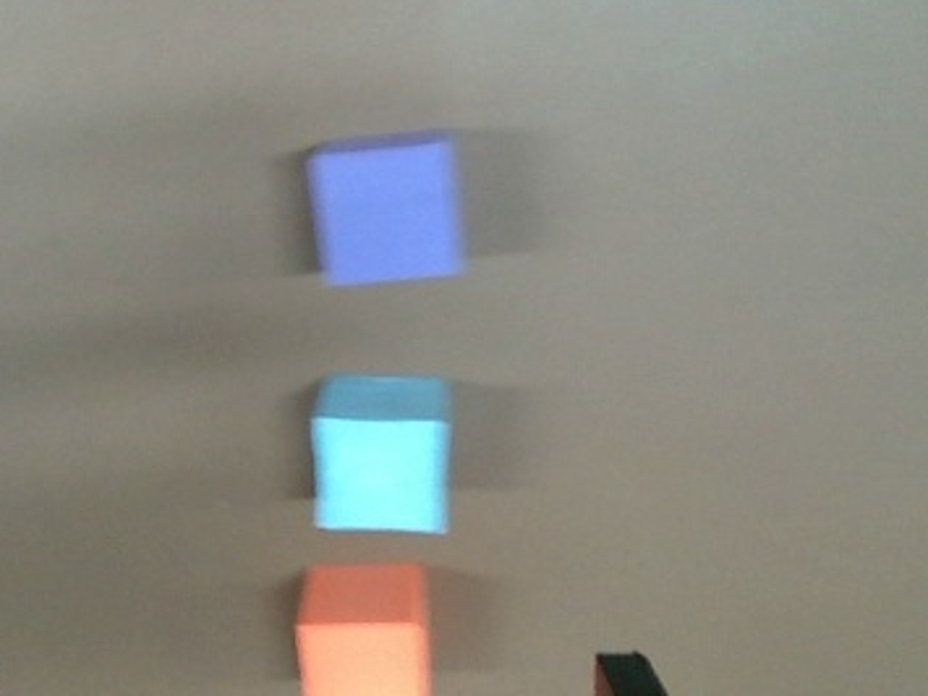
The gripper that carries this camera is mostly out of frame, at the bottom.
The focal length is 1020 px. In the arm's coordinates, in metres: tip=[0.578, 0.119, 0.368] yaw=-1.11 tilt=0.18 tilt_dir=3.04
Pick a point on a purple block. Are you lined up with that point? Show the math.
Purple block: at (385, 210)
Going straight down, the gripper lands at: (399, 254)
Error right in the image ≈ -0.006 m
Error up in the image ≈ 0.020 m
Image right, in the arm's axes = (cos(yaw), sin(yaw)) = (cos(-1.11), sin(-1.11)) = (0.445, -0.896)
Image up, in the arm's axes = (-sin(yaw), cos(yaw)) = (0.896, 0.445)
Move = error right × image right + error up × image up = -0.006 × (0.445, -0.896) + 0.020 × (0.896, 0.445) = (0.015, 0.014) m
New position = tip + move = (0.578, 0.119) + (0.015, 0.014) = (0.593, 0.133) m
Length of the move = √(0.015² + 0.014²) = 0.021 m
Lined up (within 0.02 m)? 0.021 ≥ 0.02, so no
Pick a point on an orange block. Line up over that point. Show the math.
Orange block: at (364, 647)
Going straight down, the gripper lands at: (399, 254)
Error right in the image ≈ -0.020 m
Error up in the image ≈ -0.211 m
Image right, in the arm's axes = (cos(yaw), sin(yaw)) = (cos(-1.11), sin(-1.11)) = (0.445, -0.896)
Image up, in the arm's axes = (-sin(yaw), cos(yaw)) = (0.896, 0.445)
Move = error right × image right + error up × image up = -0.020 × (0.445, -0.896) + (-0.211) × (0.896, 0.445) = (-0.198, -0.076) m
New position = tip + move = (0.578, 0.119) + (-0.198, -0.076) = (0.380, 0.043) m
Length of the move = √((-0.198)² + (-0.076)²) = 0.212 m
Lined up before the move (within 0.02 m)? 0.212 ≥ 0.02, so no
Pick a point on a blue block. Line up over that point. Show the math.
Blue block: at (385, 456)
Going straight down, the gripper lands at: (399, 254)
Error right in the image ≈ -0.009 m
Error up in the image ≈ -0.106 m
Image right, in the arm's axes = (cos(yaw), sin(yaw)) = (cos(-1.11), sin(-1.11)) = (0.445, -0.896)
Image up, in the arm's axes = (-sin(yaw), cos(yaw)) = (0.896, 0.445)
Move = error right × image right + error up × image up = -0.009 × (0.445, -0.896) + (-0.106) × (0.896, 0.445) = (-0.099, -0.039) m
New position = tip + move = (0.578, 0.119) + (-0.099, -0.039) = (0.479, 0.080) m
Length of the move = √((-0.099)² + (-0.039)²) = 0.106 m
Lined up before the move (within 0.02 m)? 0.106 ≥ 0.02, so no
